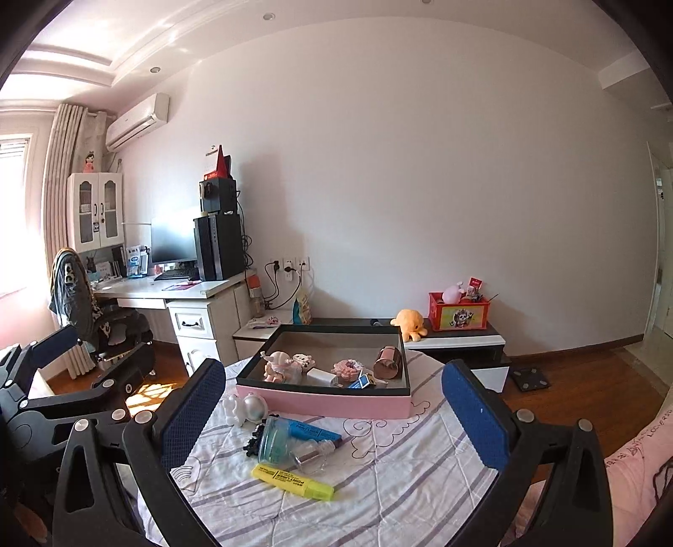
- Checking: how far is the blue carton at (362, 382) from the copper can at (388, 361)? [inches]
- A string stretched from the blue carton at (362, 382) to the copper can at (388, 361) would measure 4.1 in.
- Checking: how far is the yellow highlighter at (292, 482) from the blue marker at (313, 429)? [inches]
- A string stretched from the yellow highlighter at (292, 482) to the blue marker at (313, 429) would measure 3.9 in.
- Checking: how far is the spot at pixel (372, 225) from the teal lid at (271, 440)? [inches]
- A string stretched from the spot at pixel (372, 225) to the teal lid at (271, 440) would measure 53.4 in.
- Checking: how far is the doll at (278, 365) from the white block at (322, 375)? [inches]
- A string stretched from the doll at (278, 365) to the white block at (322, 375) would measure 3.0 in.
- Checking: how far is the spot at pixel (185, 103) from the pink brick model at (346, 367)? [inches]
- A string stretched from the spot at pixel (185, 103) to the pink brick model at (346, 367) would measure 90.1 in.
